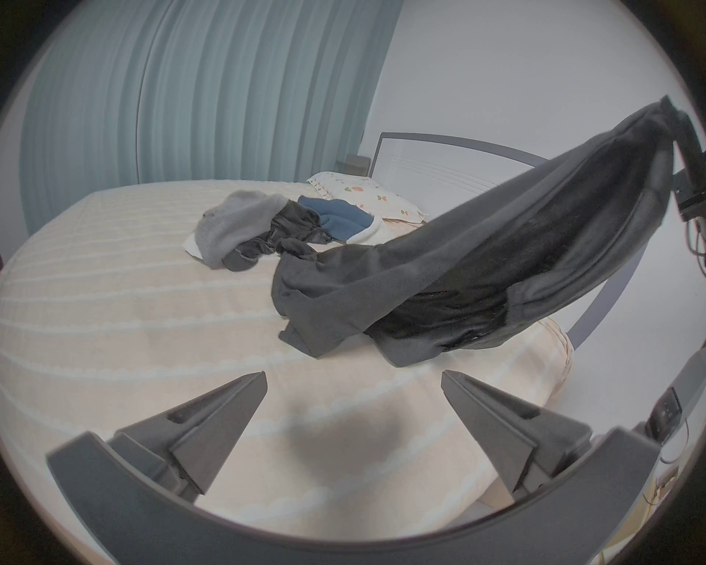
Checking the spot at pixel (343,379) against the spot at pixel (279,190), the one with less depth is the spot at pixel (343,379).
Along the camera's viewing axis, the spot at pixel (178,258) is 30cm out.
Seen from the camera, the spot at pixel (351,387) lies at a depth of 20cm.
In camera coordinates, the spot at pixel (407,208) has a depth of 83cm.
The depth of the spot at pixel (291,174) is 133cm.
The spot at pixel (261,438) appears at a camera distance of 14cm.
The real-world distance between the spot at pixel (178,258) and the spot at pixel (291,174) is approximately 131cm.
